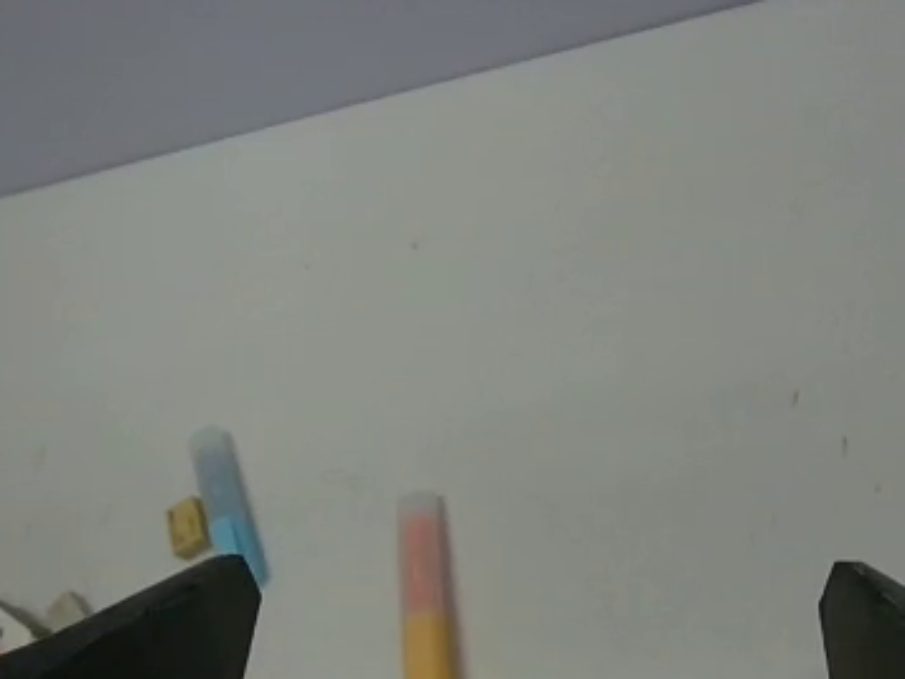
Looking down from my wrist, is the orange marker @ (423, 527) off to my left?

Yep

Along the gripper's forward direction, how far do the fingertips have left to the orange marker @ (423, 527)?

Around 23.4 centimeters

